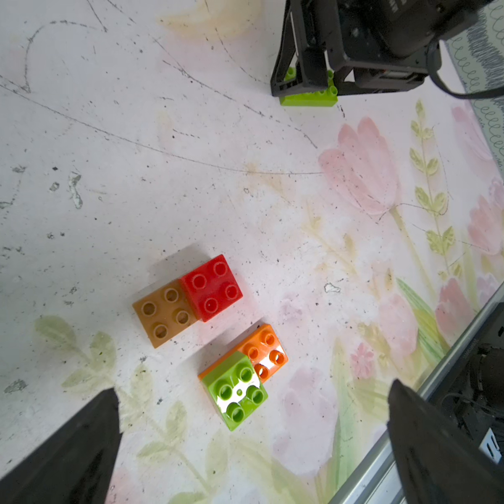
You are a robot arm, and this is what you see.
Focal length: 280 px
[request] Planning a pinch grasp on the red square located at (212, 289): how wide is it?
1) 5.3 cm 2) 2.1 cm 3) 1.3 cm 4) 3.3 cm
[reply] 4
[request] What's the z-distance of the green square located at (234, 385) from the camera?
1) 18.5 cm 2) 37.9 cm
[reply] 1
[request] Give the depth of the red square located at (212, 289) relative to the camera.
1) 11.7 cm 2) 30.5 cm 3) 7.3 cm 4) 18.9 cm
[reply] 4
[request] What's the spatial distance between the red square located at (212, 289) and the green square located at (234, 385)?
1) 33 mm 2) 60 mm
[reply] 2
